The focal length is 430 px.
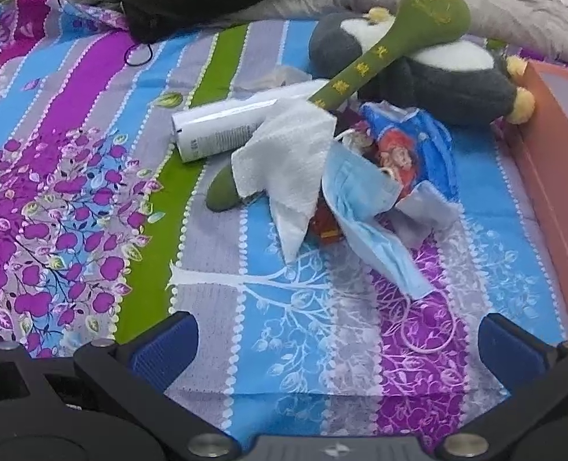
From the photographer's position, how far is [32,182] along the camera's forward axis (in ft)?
1.48

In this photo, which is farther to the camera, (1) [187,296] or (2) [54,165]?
(2) [54,165]

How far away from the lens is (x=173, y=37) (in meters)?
0.68

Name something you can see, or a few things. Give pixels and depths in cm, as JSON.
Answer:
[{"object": "striped purple-and-blue bedspread", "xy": [51, 177], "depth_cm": 46.4}]

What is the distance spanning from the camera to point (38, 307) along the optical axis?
356 mm

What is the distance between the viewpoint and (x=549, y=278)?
40.2 cm

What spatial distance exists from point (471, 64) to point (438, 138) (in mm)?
153

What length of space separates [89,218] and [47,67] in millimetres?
363

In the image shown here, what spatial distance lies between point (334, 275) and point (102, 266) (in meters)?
0.22

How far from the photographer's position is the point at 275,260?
41.3cm

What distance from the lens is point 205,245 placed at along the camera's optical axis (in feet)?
1.33

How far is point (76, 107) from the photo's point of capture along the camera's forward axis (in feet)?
1.81

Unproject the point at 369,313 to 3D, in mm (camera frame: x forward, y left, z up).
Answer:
(373, -75, -74)

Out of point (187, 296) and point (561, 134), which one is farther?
point (561, 134)

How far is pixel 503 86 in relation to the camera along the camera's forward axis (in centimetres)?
47.5

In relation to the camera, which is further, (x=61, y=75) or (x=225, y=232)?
(x=61, y=75)

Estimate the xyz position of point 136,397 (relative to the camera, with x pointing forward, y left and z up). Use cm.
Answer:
(7.4, 2.8, -3.1)

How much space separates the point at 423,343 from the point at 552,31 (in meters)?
0.77
